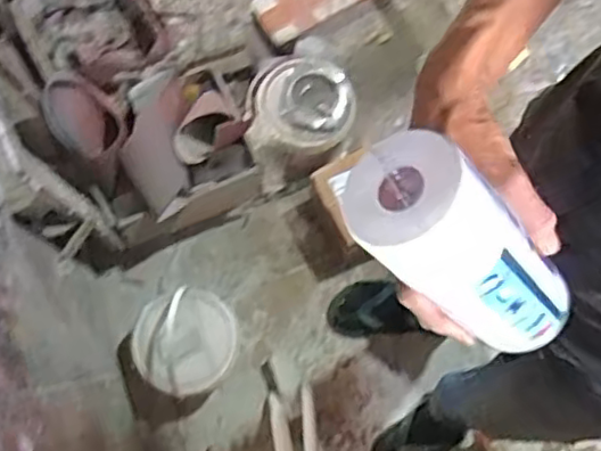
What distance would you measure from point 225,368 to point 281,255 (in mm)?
283

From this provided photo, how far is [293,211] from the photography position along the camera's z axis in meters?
1.455

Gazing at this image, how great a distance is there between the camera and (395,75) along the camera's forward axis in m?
1.543

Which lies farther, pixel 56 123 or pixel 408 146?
pixel 56 123

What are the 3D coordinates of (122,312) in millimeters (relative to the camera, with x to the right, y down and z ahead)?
(-336, 164, 1339)

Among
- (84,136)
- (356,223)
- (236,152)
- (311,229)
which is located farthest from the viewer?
(311,229)

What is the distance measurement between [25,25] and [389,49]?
746 millimetres

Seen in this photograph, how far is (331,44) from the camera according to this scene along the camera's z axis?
1.549 meters

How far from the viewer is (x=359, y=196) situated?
0.348m

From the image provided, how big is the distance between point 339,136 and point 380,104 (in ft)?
0.706

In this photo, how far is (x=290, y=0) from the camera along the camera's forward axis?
147.9cm

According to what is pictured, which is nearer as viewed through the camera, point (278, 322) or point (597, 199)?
point (597, 199)

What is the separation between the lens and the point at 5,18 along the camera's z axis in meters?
1.279

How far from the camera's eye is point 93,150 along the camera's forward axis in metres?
1.158

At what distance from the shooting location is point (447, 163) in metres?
0.329

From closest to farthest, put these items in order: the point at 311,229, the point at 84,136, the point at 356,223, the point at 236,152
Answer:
the point at 356,223 < the point at 84,136 < the point at 236,152 < the point at 311,229

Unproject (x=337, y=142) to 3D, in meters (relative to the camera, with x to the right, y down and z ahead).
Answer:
(0.070, -0.157, 1.377)

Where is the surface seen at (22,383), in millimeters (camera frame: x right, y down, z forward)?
(-300, 170, 758)

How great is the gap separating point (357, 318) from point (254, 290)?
0.675ft

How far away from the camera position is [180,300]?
1213mm

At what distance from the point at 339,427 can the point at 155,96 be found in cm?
69.3

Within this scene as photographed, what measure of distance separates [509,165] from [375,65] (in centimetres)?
118.6

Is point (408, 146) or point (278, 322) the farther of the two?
point (278, 322)
